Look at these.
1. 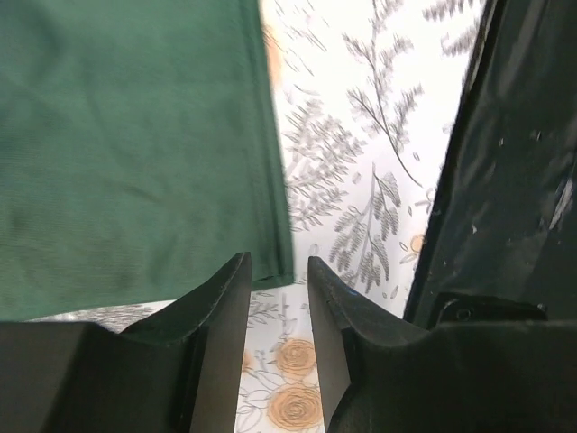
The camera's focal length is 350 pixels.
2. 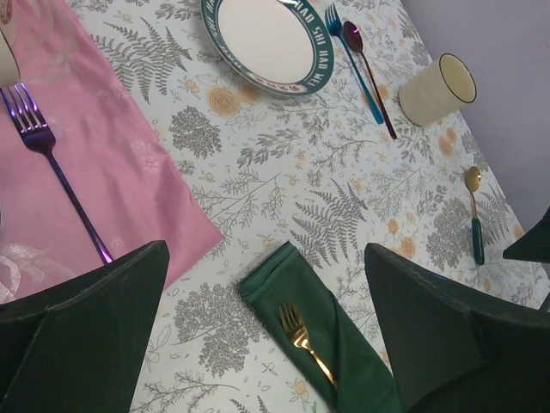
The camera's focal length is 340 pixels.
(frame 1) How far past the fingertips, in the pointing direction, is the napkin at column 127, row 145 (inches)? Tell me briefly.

Roughly 2.5 in.

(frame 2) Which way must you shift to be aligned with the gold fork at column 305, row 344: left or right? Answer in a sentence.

I'd say right.

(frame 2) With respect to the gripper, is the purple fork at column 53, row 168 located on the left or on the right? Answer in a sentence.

That's left.

